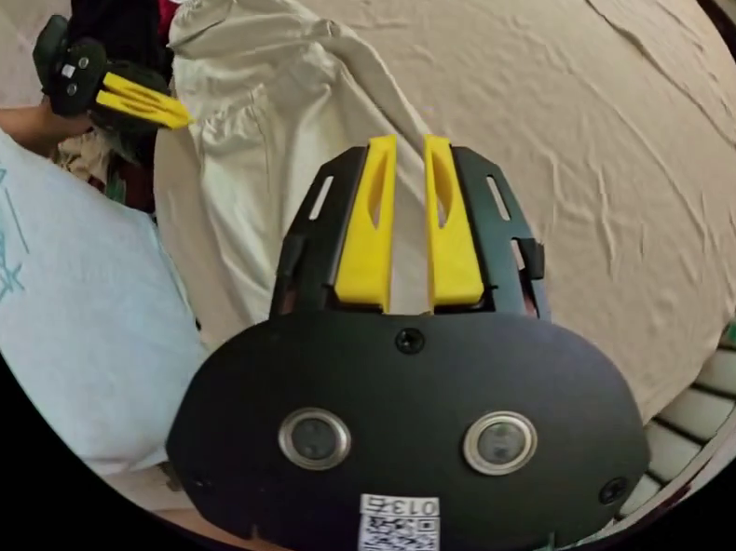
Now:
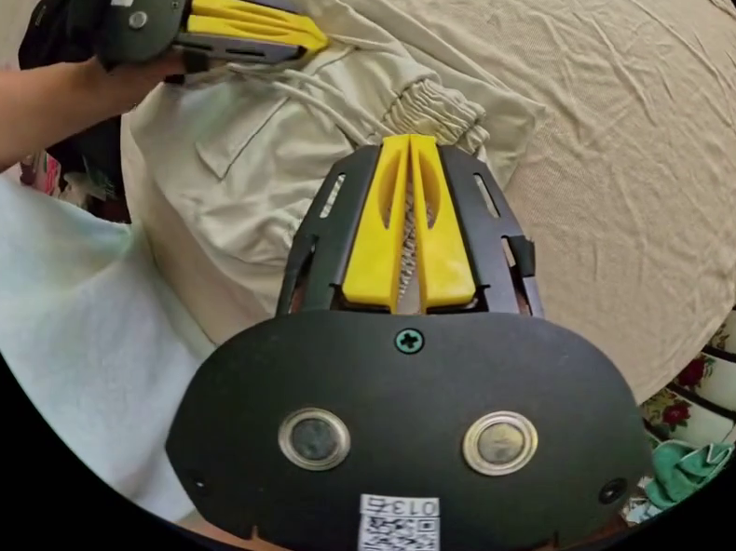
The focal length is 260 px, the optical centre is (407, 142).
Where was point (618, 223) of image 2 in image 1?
hidden
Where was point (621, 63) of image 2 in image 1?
[607, 218]
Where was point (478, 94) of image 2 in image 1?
hidden
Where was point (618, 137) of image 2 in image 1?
[571, 284]
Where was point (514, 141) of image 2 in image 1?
hidden
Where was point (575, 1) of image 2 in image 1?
[591, 145]
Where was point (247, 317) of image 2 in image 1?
[246, 328]
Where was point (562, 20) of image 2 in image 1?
[569, 165]
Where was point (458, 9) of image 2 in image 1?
[479, 133]
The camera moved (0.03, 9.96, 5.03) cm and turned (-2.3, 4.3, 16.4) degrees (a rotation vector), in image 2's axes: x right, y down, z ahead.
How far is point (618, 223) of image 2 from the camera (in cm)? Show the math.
Match in image 1: hidden, so can't triangulate
Depth by eye ≈ 18.2 cm
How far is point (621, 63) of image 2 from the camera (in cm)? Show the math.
Match in image 1: (607, 218)
Lens distortion: too large to triangulate
Depth by eye ≈ 22.3 cm
